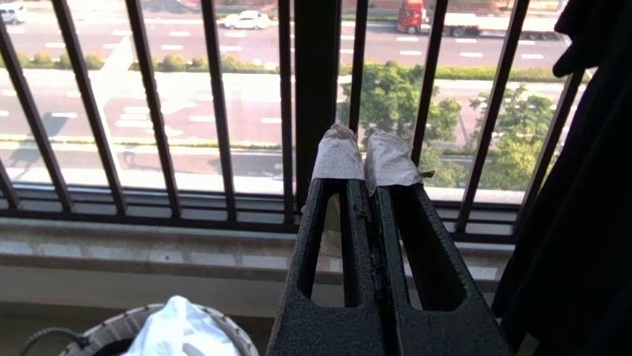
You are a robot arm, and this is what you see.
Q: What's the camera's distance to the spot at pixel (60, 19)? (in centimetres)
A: 90.2 centimetres.
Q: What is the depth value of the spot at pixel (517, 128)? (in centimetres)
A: 102.6 centimetres.
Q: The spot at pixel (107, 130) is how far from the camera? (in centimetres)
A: 109.5 centimetres.
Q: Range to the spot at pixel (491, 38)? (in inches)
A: 35.1 inches.
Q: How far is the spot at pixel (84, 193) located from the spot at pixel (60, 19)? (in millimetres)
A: 454 millimetres.
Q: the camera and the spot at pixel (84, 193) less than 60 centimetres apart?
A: No.
